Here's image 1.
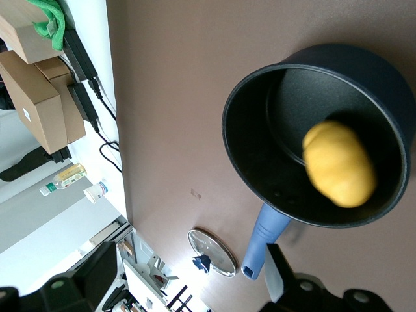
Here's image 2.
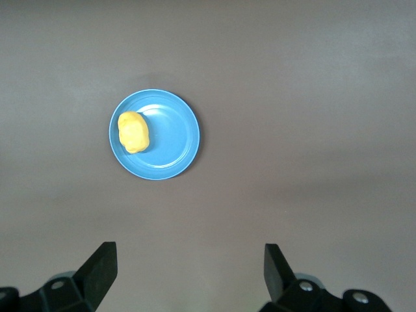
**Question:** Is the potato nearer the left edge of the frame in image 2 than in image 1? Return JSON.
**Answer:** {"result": "yes"}

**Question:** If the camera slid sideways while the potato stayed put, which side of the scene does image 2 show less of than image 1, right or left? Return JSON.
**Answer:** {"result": "left"}

